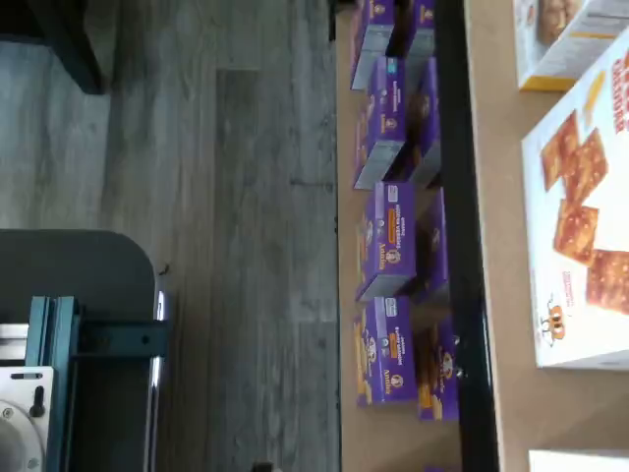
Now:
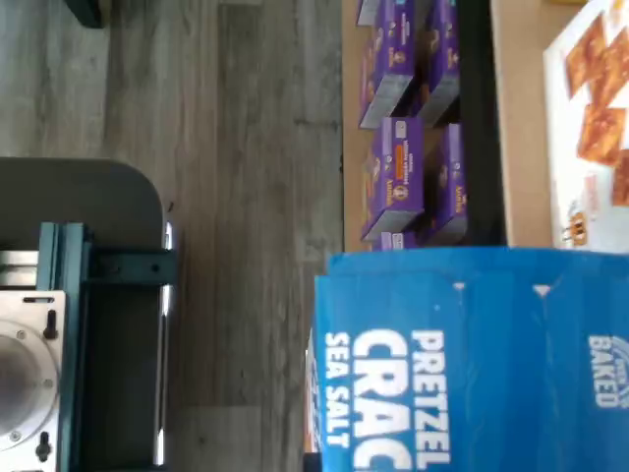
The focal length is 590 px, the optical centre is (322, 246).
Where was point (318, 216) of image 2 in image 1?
[314, 277]
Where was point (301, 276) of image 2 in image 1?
[297, 338]
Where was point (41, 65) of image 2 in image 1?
[42, 131]
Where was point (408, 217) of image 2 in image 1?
[400, 281]
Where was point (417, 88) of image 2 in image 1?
[409, 153]
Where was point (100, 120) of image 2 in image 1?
[99, 184]
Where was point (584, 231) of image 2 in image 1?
[561, 325]
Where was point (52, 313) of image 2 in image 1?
[40, 389]
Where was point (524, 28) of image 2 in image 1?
[500, 117]
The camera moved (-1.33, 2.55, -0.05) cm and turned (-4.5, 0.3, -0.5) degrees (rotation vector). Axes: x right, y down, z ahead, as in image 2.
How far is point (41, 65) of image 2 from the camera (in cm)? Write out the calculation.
Same point in image 1: (42, 131)
Lens distortion: small
With the camera's turn undone = (42, 131) rotated by (4.5, -0.3, 0.5) degrees = (34, 79)
Disparity in y = 79 − 65 = 14 px
Pixels from centre = 79 − 246 = -167 px
Depth = (focal length × move down − pixels from centre × move ahead) / disparity = (590 × 2.55 − (-167) × (-0.05)) / 14 = (1504.5 − 8.35) / 14 = 1496.15 / 14 = 106.9 cm
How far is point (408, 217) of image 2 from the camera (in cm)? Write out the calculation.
Same point in image 1: (400, 281)
Lens distortion: small
With the camera's turn undone = (400, 281) rotated by (4.5, -0.3, 0.5) degrees = (397, 235)
Disparity in y = 235 − 217 = 18 px
Pixels from centre = 235 − 246 = -11 px
Depth = (focal length × move down − pixels from centre × move ahead) / disparity = (590 × 2.55 − (-11) × (-0.05)) / 18 = (1504.5 − 0.55) / 18 = 1503.95 / 18 = 83.6 cm
